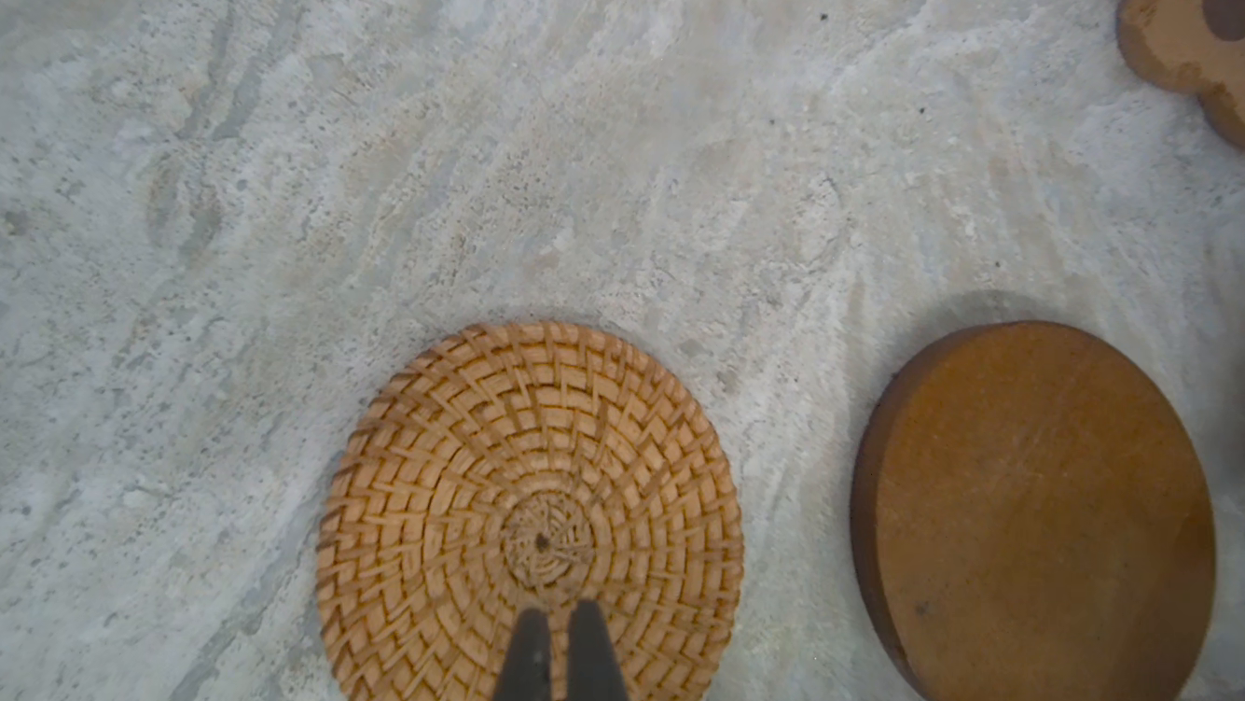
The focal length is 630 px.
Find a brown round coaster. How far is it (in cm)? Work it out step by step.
Position in the image: (535, 474)
Edges: (319, 544), (742, 570)
Size in pixels = √((742 - 319)² + (570 - 544)²) = 424 px
Physical size ≈ 10.6 cm
Depth = focal length × physical size / size in pixels = 630 × 10.6 / 424 = 15.8 cm
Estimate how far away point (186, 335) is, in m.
0.15
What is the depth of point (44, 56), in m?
0.16
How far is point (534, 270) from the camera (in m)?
0.17
